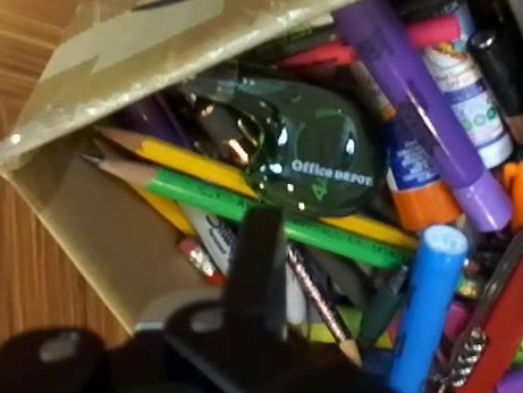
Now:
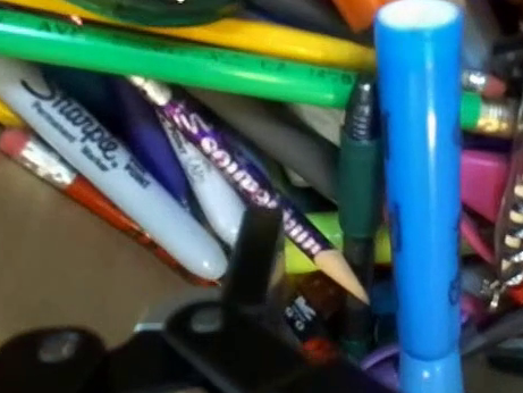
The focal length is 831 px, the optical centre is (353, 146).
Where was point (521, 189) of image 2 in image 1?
[475, 333]
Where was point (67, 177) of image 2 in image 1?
[210, 270]
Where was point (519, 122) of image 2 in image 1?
[483, 292]
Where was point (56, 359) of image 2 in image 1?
on the gripper
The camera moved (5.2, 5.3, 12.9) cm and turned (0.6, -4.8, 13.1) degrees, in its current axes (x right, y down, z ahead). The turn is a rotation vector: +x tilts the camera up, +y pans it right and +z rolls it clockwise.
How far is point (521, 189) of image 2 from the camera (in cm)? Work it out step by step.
In image 1: (475, 333)
Lens distortion: small
Without the rotation = (475, 333) rotated by (-0.6, 4.8, -13.1) degrees = (588, 304)
Shift in y = 304 − 189 = 115 px
Pixels from centre = 304 − 146 = 158 px
Depth = (focal length × move down − pixels from centre × move ahead) / shift = (831 × 5.3 − 158 × 12.9) / 115 = (4404.3 − 2038.2) / 115 = 2366.1 / 115 = 20.6 cm
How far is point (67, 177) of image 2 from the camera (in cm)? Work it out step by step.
In image 1: (210, 270)
Lens distortion: small
Without the rotation = (210, 270) rotated by (-0.6, 4.8, -13.1) degrees = (312, 299)
Shift in x = 312 − 67 = 245 px
Pixels from centre = 312 − 353 = -41 px
Depth = (focal length × move right − pixels from centre × move ahead) / shift = (831 × 5.2 − (-41) × 12.9) / 245 = (4321.2 − (-528.9)) / 245 = 4850.1 / 245 = 19.8 cm
